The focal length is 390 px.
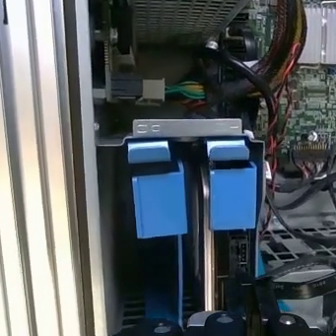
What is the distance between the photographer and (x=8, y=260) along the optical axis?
0.313m

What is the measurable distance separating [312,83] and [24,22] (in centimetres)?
21.9

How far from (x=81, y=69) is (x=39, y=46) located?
0.180 metres

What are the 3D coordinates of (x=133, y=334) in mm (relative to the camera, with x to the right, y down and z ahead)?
(-8, 41, 97)

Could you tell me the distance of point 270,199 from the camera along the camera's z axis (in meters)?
0.310

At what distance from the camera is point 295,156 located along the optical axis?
0.986ft

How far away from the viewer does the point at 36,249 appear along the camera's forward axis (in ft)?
1.029

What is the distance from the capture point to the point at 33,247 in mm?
313

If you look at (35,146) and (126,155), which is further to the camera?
(35,146)

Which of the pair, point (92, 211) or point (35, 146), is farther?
point (35, 146)

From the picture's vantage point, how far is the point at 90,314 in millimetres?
153

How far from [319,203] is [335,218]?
0.020 m

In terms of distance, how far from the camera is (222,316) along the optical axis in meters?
0.105

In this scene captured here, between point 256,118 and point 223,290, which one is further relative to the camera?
point 256,118

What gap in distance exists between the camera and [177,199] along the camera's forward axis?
161 millimetres

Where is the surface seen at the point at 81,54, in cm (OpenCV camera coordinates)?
(-2.9, -3.9, 13.9)

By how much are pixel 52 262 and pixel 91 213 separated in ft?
0.619

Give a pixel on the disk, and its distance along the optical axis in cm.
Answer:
(234, 193), 16.2 cm
